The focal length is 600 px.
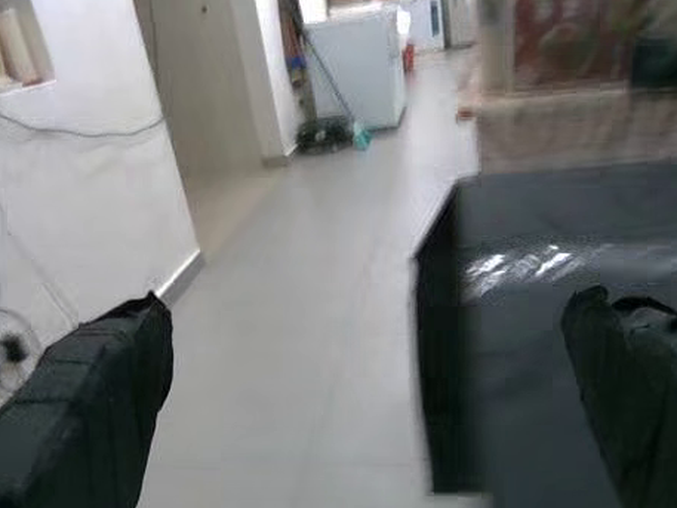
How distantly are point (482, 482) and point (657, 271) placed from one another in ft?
0.751

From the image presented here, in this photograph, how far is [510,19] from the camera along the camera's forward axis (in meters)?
0.979

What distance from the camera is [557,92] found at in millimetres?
1001

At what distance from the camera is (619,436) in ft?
0.286

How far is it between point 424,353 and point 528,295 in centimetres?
38.8

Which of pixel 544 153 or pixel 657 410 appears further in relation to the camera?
pixel 544 153

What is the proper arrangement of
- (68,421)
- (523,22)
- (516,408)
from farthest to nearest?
(523,22), (516,408), (68,421)

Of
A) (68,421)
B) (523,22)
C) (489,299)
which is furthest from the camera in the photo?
(523,22)

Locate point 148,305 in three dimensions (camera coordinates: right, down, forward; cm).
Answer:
(-3.2, 0.9, 10.0)

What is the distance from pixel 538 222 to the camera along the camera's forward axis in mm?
521

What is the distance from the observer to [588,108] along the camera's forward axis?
96.8 centimetres

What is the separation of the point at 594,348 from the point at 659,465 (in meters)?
0.022

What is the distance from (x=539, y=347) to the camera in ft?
1.173

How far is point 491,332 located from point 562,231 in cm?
16.3

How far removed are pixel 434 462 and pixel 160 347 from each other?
80.9cm

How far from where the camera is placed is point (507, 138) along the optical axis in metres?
1.013

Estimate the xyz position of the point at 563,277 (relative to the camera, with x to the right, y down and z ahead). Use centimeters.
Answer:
(15.7, 1.7, 42.7)

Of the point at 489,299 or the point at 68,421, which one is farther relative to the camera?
the point at 489,299

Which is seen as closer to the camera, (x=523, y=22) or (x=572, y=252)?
(x=572, y=252)

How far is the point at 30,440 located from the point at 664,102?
105.5 cm

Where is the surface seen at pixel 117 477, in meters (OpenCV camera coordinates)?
(-0.029, 0.029, 0.078)

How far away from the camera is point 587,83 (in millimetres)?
986

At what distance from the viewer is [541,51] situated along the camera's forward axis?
984 millimetres
